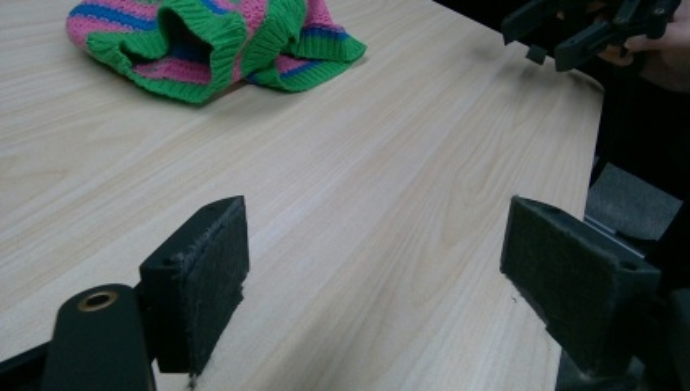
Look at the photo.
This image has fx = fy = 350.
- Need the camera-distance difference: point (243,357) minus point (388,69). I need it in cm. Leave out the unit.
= -17.3
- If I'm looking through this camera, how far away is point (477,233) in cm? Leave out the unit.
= 20.5
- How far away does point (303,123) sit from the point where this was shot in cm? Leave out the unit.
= 23.3
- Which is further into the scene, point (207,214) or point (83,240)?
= point (83,240)
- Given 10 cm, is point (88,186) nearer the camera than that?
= No.
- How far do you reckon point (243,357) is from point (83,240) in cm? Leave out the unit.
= 8.5
